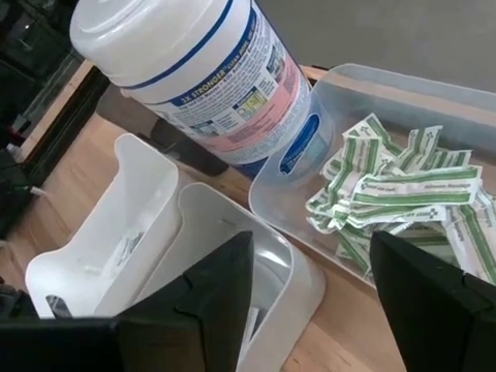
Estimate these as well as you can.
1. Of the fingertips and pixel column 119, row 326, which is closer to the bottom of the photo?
Pixel column 119, row 326
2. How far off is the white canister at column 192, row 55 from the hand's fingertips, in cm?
Roughly 13.6 centimeters
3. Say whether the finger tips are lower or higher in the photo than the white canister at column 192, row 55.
Lower
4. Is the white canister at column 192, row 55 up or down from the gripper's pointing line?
Up
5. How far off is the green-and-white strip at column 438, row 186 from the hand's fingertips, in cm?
Roughly 13.6 centimeters
